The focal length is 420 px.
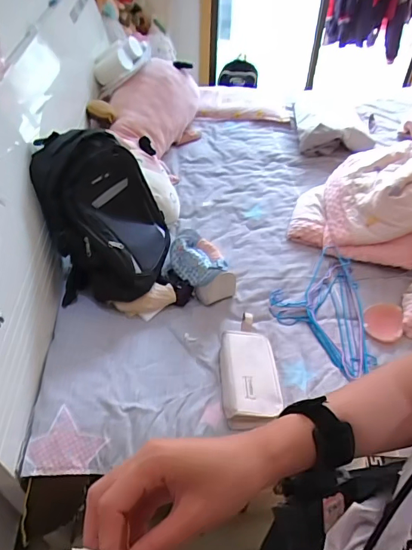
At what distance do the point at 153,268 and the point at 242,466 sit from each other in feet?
2.617

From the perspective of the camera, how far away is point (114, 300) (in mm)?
1002

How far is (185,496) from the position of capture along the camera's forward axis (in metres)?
0.265

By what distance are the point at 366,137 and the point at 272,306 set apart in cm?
91.9

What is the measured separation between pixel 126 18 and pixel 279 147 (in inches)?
35.77

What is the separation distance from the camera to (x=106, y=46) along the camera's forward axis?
1540mm

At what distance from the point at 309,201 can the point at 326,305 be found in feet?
1.227

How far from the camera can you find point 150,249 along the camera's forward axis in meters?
1.076

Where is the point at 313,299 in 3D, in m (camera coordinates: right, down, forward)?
(0.284, 0.064, 1.134)

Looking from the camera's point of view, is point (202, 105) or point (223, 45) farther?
point (223, 45)

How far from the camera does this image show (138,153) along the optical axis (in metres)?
1.280

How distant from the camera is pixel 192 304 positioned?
1122 millimetres

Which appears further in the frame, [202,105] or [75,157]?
[202,105]

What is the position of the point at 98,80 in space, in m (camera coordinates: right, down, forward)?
(-0.384, -0.697, 1.489)

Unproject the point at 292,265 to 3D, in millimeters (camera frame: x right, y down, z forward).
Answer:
(248, -29, 1217)

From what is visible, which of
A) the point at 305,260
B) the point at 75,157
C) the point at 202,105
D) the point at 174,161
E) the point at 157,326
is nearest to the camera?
the point at 75,157

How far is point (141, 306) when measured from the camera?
104.8 cm

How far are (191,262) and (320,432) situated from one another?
2.656 feet

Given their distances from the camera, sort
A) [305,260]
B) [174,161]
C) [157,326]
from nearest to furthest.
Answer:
1. [157,326]
2. [305,260]
3. [174,161]

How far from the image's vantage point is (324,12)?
7.878 ft

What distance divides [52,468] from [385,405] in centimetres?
65.0

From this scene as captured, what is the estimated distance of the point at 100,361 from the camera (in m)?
0.931

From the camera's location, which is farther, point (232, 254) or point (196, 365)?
point (232, 254)
